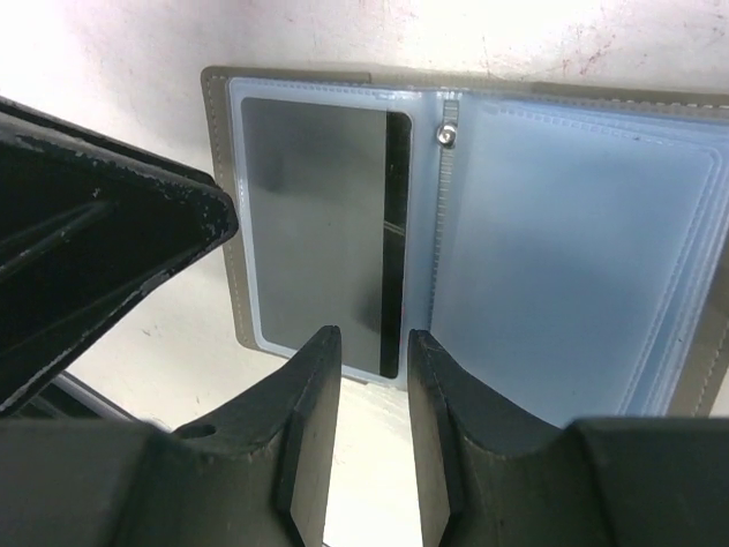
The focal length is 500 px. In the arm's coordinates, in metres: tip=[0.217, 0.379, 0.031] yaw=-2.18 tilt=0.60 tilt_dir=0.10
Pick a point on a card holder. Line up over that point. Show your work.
Card holder: pixel (599, 207)
Where the gripper would land: (387, 320)
Gap right in the image ≈ 0.056 m
Gap up in the image ≈ 0.046 m
Image right, in the arm's axes = (cos(yaw), sin(yaw)) = (cos(-2.18), sin(-2.18)) = (-0.572, -0.820)
Image up, in the arm's axes = (-sin(yaw), cos(yaw)) = (0.820, -0.572)
Move = gap right × image right + gap up × image up = 0.056 × (-0.572, -0.820) + 0.046 × (0.820, -0.572) = (0.006, -0.072) m
Goal = tip + move = (0.217, 0.379) + (0.006, -0.072) = (0.223, 0.307) m
Length of the move = √(0.006² + (-0.072)²) = 0.072 m
Lined up before the move (within 0.02 m)? 0.072 ≥ 0.02, so no
